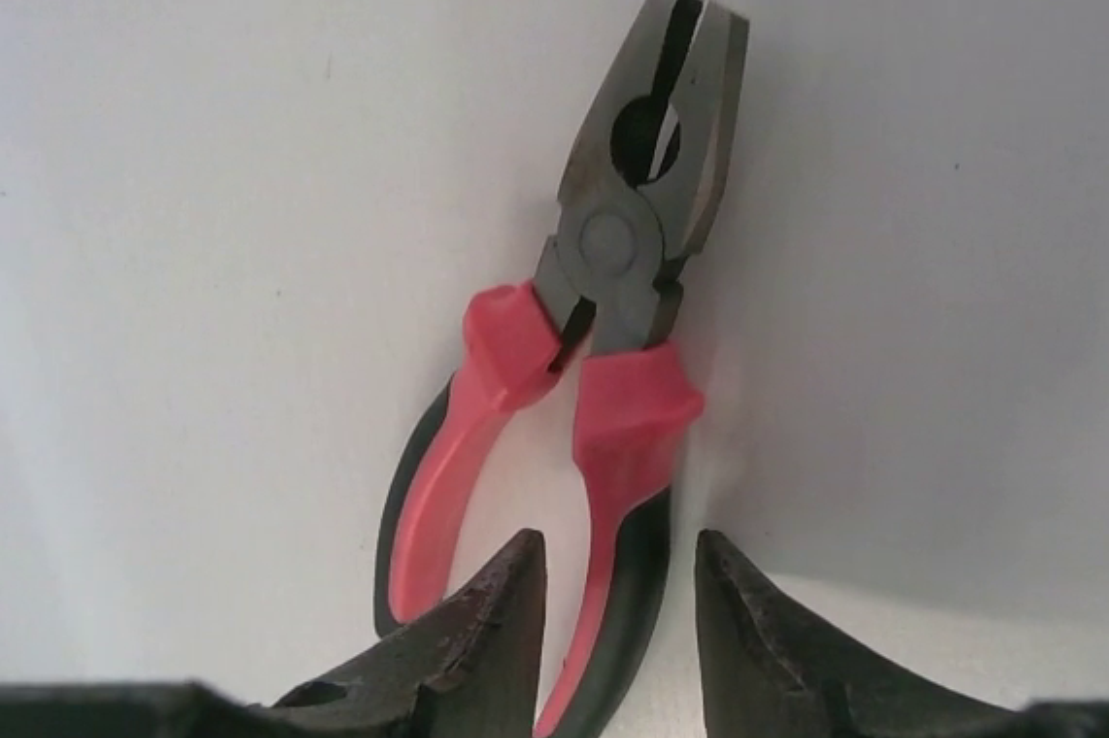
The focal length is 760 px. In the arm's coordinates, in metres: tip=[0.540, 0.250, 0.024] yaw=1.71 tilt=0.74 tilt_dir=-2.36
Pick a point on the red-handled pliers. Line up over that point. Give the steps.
Red-handled pliers: pixel (641, 189)
Going straight down, the gripper lands at: (618, 541)
Offset right in the image ≈ 0.007 m
Offset up in the image ≈ 0.066 m
Image right, in the arm's axes = (cos(yaw), sin(yaw)) = (cos(1.71), sin(1.71)) = (-0.139, 0.990)
Image up, in the arm's axes = (-sin(yaw), cos(yaw)) = (-0.990, -0.139)
Move = offset right × image right + offset up × image up = 0.007 × (-0.139, 0.990) + 0.066 × (-0.990, -0.139) = (-0.066, -0.002) m
Goal = tip + move = (0.540, 0.250) + (-0.066, -0.002) = (0.474, 0.248) m
Length of the move = √((-0.066)² + (-0.002)²) = 0.066 m
Lined up to begin with (within 0.02 m)? 0.066 ≥ 0.02, so no
